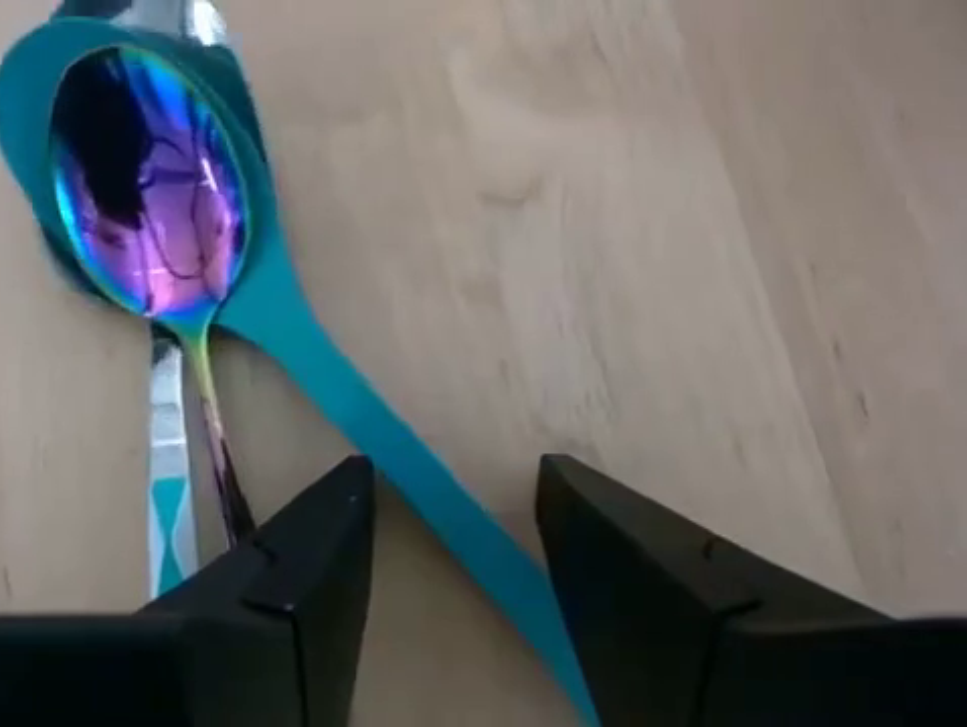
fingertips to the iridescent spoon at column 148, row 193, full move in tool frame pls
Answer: 0.048 m to the left, 0.046 m up and 0.007 m forward
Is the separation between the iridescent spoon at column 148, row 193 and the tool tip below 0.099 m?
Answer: yes
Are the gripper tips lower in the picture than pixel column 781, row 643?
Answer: no
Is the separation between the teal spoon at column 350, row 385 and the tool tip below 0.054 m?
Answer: yes
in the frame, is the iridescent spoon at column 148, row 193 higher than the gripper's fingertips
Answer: yes
